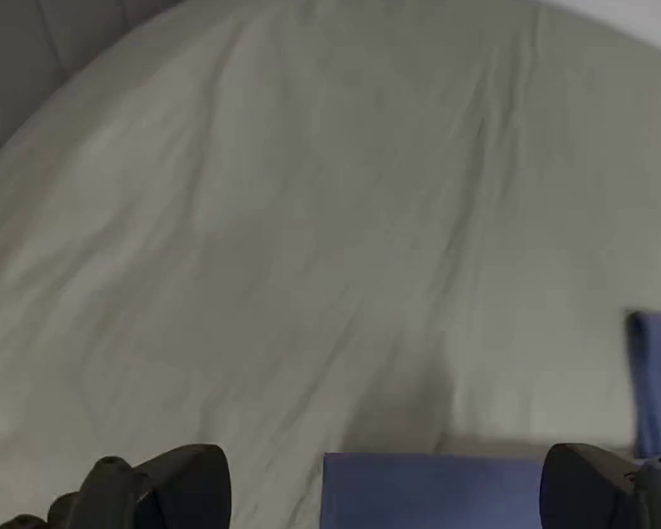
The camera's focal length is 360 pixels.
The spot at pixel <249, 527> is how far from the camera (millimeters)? I'd estimate 121 mm.
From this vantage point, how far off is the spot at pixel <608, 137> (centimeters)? It's 25.4 cm away.
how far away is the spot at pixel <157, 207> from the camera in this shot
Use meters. The spot at pixel <157, 207> sits about 0.222 m away.
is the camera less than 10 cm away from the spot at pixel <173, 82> No
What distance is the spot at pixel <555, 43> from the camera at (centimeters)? Estimated at 37.9 cm.
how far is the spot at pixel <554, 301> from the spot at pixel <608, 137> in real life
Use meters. Straight line: 0.212 m.
